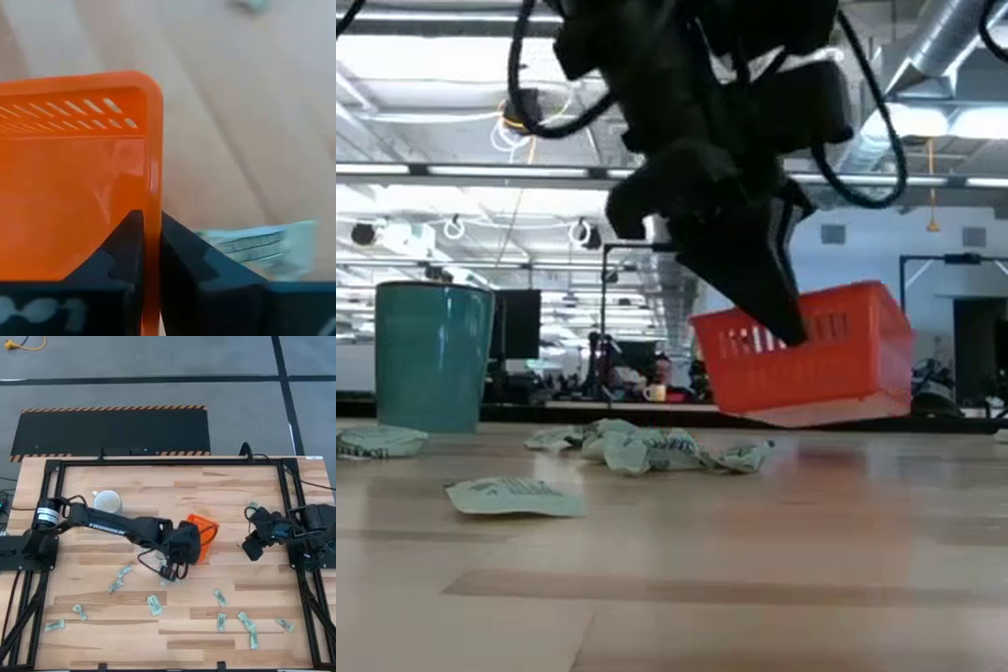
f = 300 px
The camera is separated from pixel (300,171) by 17.1 cm.
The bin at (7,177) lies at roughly 15.6 cm from the camera.
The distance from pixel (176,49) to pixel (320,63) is 7.8 cm.
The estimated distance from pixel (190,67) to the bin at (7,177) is 12.2 cm.
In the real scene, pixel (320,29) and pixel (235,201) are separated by 10.5 cm, point to point.
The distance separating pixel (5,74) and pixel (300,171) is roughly 19.1 cm.
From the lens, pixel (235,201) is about 17.1 cm away.
